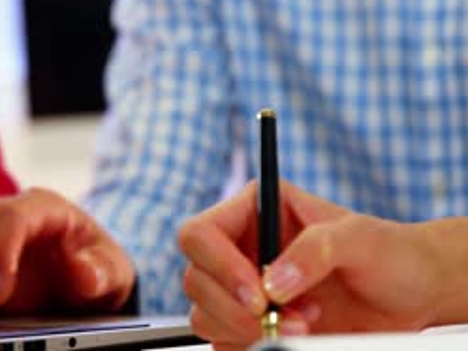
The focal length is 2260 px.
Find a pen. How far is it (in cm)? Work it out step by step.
Position in the image: (269, 209)
Opposite edges: (267, 109), (271, 336)
Size in pixels = √((271 − 267)² + (336 − 109)²) = 227 px
Actual size ≈ 12.3 cm
Depth = focal length × actual size ÷ size in pixels = 2260 × 12.3 ÷ 227 = 122.5 cm
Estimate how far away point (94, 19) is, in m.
3.127
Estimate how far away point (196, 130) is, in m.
1.980
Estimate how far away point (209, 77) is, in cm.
202.2
